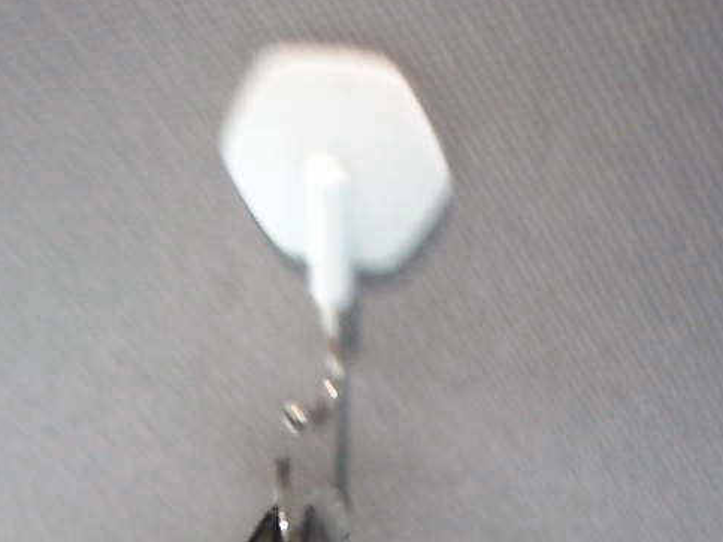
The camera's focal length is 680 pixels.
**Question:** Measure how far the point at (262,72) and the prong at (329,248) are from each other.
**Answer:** As the crow flies, the point at (262,72) to the prong at (329,248) is 0.028m.

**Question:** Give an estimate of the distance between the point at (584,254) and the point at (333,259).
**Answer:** The direct distance between the point at (584,254) and the point at (333,259) works out to 0.036m.

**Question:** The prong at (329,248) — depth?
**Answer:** The prong at (329,248) lies at roughly 0.103m from the camera.

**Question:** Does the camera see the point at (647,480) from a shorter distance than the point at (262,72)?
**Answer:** no

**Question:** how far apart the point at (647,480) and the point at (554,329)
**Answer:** Between the point at (647,480) and the point at (554,329), the distance is 0.033m.

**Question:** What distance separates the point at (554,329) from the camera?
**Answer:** The point at (554,329) is at a depth of 0.101m.

